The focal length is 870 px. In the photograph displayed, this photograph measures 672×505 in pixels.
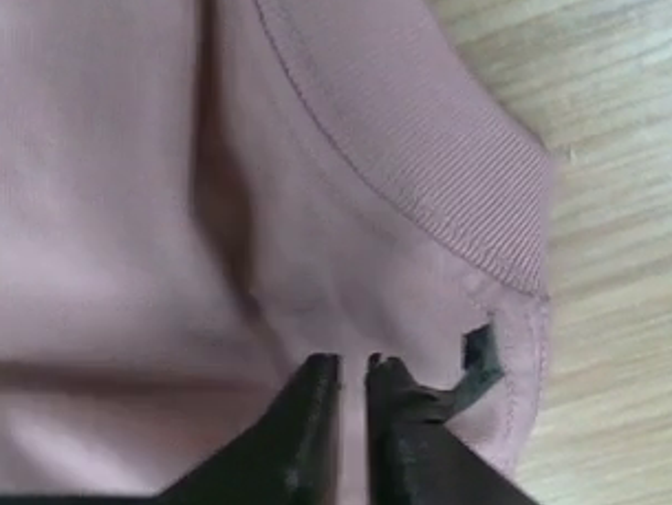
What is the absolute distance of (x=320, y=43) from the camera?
0.456 ft

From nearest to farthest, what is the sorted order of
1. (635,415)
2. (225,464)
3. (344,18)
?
(225,464) → (344,18) → (635,415)

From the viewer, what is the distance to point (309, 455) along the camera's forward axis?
3.88 inches

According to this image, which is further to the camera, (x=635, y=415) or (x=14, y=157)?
(x=635, y=415)

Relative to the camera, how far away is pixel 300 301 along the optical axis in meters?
0.16

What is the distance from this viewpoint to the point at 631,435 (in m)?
0.17

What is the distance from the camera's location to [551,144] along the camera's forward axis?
5.67 inches

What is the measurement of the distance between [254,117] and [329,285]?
33 mm

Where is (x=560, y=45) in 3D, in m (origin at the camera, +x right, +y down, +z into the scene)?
(0.036, -0.033, 0.137)

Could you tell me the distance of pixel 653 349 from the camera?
161 millimetres

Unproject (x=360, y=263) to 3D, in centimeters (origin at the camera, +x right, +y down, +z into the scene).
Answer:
(0.4, 0.2, 15.5)

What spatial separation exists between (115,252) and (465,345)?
6.6cm

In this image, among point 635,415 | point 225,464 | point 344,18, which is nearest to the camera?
point 225,464

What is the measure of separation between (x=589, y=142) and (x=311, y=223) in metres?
0.05

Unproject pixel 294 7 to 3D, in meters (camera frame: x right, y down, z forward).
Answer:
(-0.007, -0.038, 0.137)

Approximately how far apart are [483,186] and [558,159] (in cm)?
1.3

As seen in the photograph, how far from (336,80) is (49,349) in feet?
0.25

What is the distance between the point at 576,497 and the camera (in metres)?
0.18

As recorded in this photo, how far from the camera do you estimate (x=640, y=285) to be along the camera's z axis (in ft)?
0.51

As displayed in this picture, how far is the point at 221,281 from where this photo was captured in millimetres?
159

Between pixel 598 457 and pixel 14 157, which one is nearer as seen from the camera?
pixel 14 157

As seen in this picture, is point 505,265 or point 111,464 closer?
point 505,265

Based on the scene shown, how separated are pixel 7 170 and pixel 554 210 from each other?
0.308 feet
